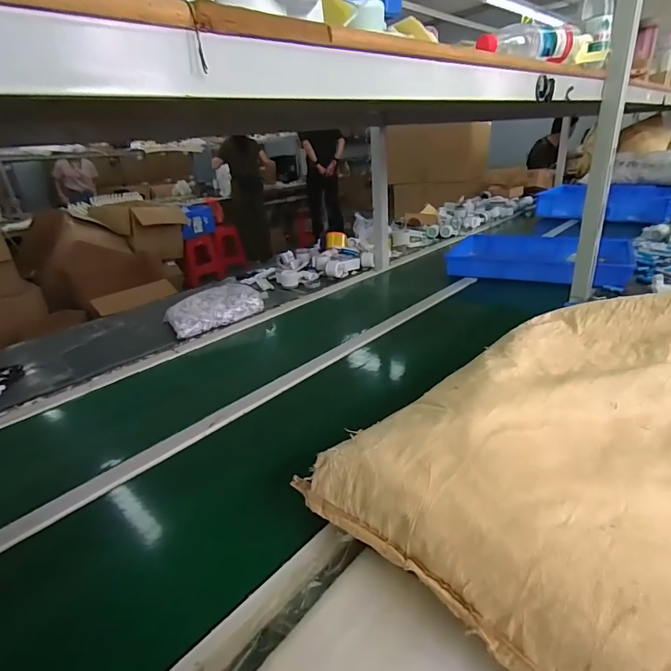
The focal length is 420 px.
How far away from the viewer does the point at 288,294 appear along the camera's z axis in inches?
56.67

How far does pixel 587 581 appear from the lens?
12.91 inches

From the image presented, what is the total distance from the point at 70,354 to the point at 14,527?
2.011ft

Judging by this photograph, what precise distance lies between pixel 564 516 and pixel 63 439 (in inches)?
35.69

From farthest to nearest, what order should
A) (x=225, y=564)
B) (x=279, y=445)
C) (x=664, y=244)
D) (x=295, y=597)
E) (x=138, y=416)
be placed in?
(x=664, y=244)
(x=138, y=416)
(x=279, y=445)
(x=225, y=564)
(x=295, y=597)

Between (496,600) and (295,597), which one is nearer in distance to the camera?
(496,600)

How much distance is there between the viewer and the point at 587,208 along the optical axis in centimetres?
104.3

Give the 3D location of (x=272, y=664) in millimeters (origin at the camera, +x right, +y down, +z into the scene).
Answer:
(-59, 310, 396)

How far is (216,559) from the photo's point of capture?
683 mm

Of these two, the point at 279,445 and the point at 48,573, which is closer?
the point at 48,573

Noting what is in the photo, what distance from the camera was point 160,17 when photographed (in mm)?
271

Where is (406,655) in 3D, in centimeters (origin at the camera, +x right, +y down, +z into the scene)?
(6.8, 30.4, 39.9)

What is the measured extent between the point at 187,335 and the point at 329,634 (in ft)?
2.788

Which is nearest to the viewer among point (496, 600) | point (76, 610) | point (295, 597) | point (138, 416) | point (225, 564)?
point (496, 600)

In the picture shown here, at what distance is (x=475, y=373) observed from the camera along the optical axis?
0.569 meters

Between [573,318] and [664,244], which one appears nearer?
[573,318]

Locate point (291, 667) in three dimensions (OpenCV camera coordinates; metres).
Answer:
(-0.041, 0.309, 0.391)

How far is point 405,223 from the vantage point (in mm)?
2007

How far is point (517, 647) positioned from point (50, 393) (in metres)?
0.958

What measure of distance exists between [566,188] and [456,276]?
126.3 cm

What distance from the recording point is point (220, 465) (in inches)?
28.03

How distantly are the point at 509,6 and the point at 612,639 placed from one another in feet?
9.075

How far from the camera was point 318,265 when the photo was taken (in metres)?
1.573
